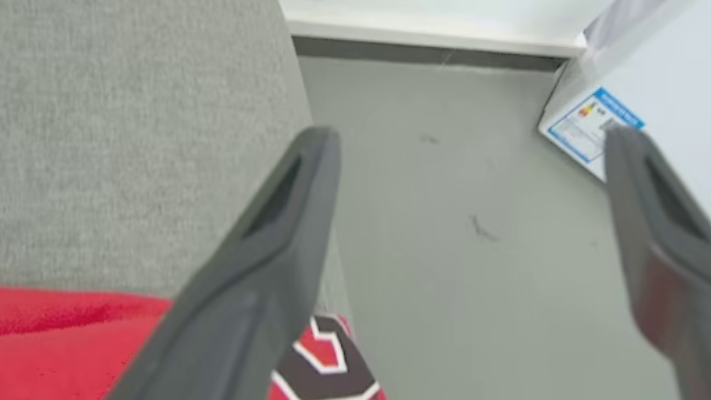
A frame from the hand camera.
Okay, how far behind pixel (275,294) does pixel (0,180) sit, in centimeters?

15.5 centimetres

In this photo, does pixel (130,86) lie less than 20 centimetres from the point the shot was taken from?

no

How far does pixel (47,28) lie from the point of view of this shot, in centimeters?

26.6 centimetres

Can you measure pixel (83,320) to pixel (164,251), in centimeters?

3.4 centimetres

Looking at this photo, what's the depth of pixel (111,247), in centimeters?

24.5 centimetres

Estimate the true distance between pixel (130,86) and pixel (275,294). Give it in centimeters.

21.1 centimetres

How far away does pixel (83,320) sit from the point where this was shot, in centimeters?

23.2 centimetres

